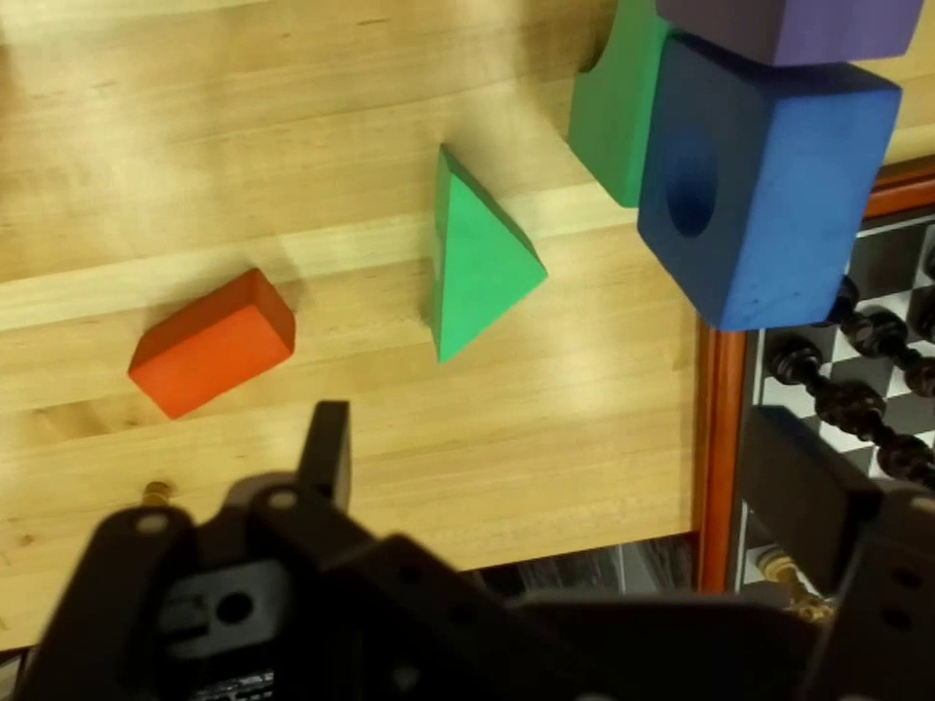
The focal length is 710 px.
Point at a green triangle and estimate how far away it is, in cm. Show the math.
Location: (487, 266)
Endpoints: (433, 254), (538, 258)
Span in pixels = √((538 - 433)² + (258 - 254)²) = 105 px
Real span ≈ 4.9 cm
Distance from the camera = focal length × real span / span in pixels = 710 × 4.9 / 105 = 33.1 cm
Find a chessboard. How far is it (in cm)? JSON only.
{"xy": [898, 237], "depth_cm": 37.1}
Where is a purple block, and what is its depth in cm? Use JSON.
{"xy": [786, 32], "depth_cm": 17.6}
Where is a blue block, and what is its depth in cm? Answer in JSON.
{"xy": [768, 134], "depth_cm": 19.2}
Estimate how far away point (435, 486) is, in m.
0.468
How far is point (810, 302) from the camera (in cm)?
22.4
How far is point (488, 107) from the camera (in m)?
0.331
